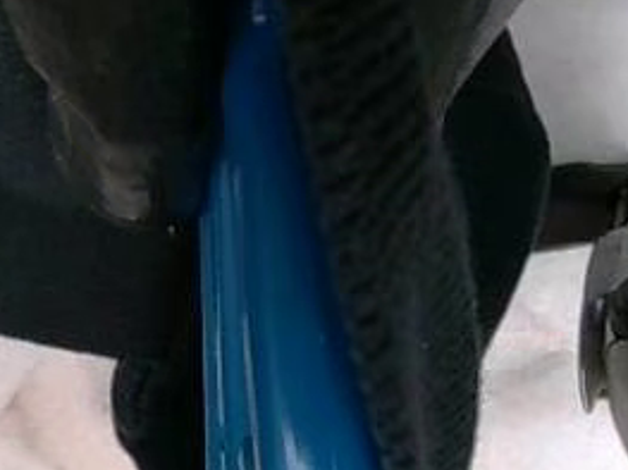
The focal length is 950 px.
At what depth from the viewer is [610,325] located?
46.8 centimetres

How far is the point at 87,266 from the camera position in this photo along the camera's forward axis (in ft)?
0.442

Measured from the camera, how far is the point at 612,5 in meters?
0.742

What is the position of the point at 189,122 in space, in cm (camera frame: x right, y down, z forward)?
(-1.0, -0.9, 7.2)

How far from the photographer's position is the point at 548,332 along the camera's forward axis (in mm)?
819

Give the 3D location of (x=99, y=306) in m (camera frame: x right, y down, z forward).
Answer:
(-0.032, 0.011, 0.139)

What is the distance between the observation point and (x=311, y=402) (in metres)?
0.062

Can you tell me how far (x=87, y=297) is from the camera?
0.138 meters

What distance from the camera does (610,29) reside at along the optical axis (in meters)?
0.747

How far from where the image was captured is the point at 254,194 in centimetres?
6.7

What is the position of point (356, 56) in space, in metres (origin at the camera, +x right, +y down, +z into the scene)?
(0.003, -0.013, 0.071)

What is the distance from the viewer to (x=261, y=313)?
2.50 inches
